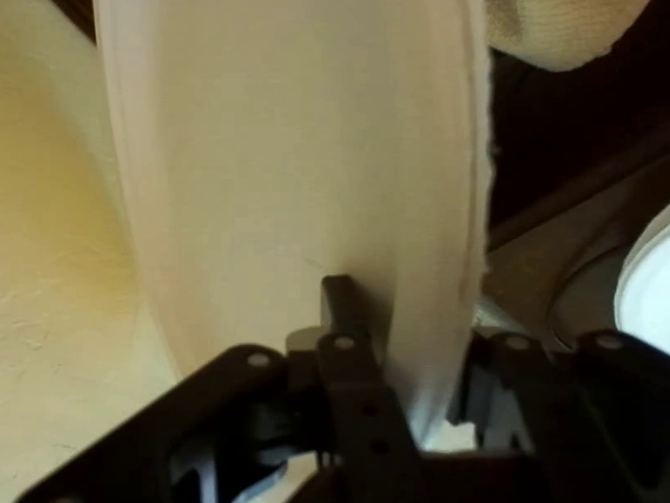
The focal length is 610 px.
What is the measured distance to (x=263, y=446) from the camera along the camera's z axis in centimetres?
12.1

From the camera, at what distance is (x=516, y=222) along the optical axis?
41.3 centimetres

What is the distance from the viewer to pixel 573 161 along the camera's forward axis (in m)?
0.386

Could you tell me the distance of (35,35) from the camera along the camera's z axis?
1.437 ft

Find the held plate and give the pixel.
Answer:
(293, 122)

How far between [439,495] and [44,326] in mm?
399

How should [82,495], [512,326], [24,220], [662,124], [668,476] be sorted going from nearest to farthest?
[82,495] → [668,476] → [662,124] → [24,220] → [512,326]

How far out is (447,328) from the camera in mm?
134

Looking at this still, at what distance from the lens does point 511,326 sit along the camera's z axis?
470 mm

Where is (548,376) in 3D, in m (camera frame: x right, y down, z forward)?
(0.038, 0.023, 0.116)

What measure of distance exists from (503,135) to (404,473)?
37.2 cm

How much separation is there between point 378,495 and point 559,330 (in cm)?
40.7

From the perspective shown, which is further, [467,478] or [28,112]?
[28,112]

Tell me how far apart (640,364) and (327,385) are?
0.202 ft

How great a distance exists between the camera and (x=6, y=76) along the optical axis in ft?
1.374

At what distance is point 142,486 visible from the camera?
8.5 cm

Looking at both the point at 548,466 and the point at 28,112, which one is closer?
the point at 548,466

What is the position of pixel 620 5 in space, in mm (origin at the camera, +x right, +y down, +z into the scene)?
(161, -141, 366)
